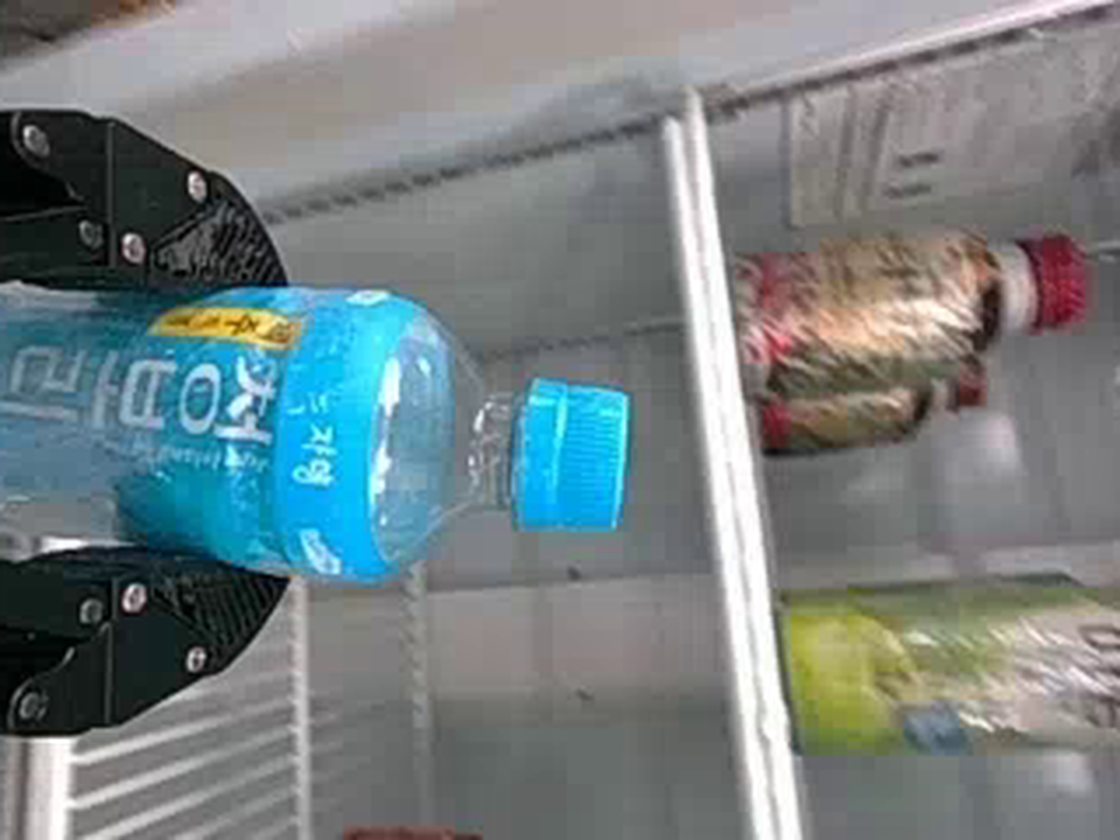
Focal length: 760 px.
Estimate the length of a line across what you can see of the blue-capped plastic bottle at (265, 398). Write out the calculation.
Real size: about 5.7 cm
Edge pixels: (258, 568), (270, 289)
Size in pixels = sqrt((270 - 258)^2 + (568 - 289)^2) = 279 px
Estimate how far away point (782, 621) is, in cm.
29.6
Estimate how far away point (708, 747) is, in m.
0.557
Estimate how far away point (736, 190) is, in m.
0.391
